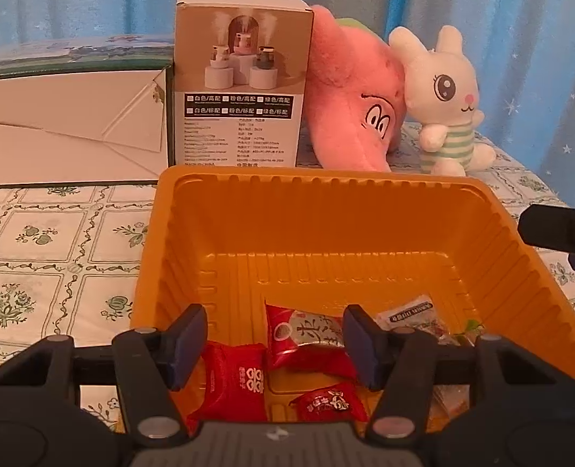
Question: camera distance: pixel (389, 150) less than pixel (350, 266)?
Answer: No.

Question: Along the viewing direction, how far away is pixel (129, 199)? I need it in cm. No need to be exact. Number only.
Answer: 37

Question: How far is pixel (89, 261) from me, looking through this camera? I need it in cm. No need to be exact. Number only.
Answer: 30

Question: What's the distance to pixel (76, 153) from the camera position? I need it in cm. No need to be exact. Number only.
Answer: 36

Question: Compute the depth of pixel (0, 79) in camera coordinates. I need it in cm. No need to be exact. Number only.
Answer: 30

Question: Not the pixel distance, the real one: how far is pixel (89, 261) from pixel (76, 153)? I need it in cm. No need to be exact. Number only.
Answer: 13

Question: Pixel (260, 162) — depth? I need it in cm. No need to be exact. Number only.
Answer: 44

Question: Straight-line distance, pixel (350, 266) to pixel (260, 162)? I need it in cm. No need to be exact. Number only.
Answer: 17

